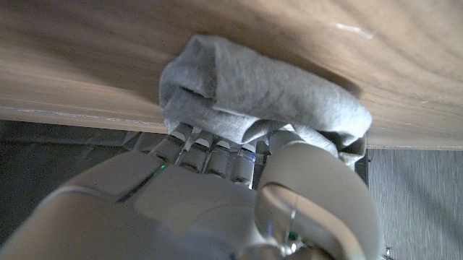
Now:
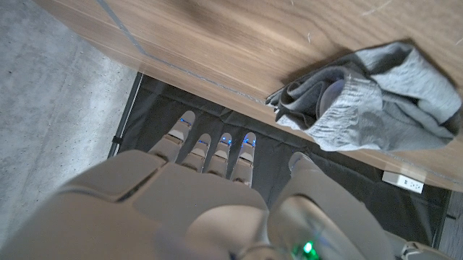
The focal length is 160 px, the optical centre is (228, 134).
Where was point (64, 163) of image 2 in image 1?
out of view
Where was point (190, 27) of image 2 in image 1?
out of view
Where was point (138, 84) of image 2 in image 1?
out of view
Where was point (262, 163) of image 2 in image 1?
hidden
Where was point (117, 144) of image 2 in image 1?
out of view
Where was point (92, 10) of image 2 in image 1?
out of view
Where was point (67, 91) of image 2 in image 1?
out of view
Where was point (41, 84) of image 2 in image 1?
out of view
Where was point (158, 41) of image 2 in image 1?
out of view
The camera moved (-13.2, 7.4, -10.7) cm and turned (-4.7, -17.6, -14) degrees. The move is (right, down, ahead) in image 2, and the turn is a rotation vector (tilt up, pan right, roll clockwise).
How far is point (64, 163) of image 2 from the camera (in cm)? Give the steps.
Match in image 1: out of view, so can't triangulate
Depth: about 56.9 cm
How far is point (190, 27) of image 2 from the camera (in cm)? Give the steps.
Match in image 1: out of view, so can't triangulate
Depth: about 23.3 cm
